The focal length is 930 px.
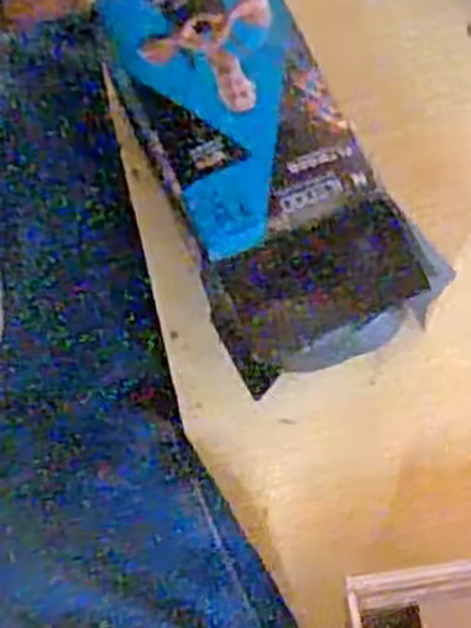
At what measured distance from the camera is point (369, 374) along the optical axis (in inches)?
19.39

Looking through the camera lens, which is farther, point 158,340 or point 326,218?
point 158,340

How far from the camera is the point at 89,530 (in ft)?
1.541

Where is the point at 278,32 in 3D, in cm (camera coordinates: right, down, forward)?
(2.3, -13.9, 48.4)

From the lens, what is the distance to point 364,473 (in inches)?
18.71

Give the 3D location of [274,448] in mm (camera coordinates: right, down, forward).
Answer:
(20, 70, 480)

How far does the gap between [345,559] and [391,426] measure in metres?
0.074

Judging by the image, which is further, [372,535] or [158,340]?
[158,340]

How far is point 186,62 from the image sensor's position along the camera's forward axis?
1.566ft

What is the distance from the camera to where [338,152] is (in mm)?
461

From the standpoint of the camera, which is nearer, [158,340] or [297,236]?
[297,236]

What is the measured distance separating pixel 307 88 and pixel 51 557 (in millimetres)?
265

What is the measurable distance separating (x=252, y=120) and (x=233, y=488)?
0.596 ft

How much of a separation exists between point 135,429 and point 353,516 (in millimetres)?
123

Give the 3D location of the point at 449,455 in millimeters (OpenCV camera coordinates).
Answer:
(112, 74, 475)

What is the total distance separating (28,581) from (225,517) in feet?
0.334

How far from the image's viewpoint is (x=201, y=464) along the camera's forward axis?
1.565 feet

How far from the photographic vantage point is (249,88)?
47.0 cm

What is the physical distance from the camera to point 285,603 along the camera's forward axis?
0.448m

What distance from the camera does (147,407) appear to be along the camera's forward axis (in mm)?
500

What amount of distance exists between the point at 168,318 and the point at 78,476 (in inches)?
3.81
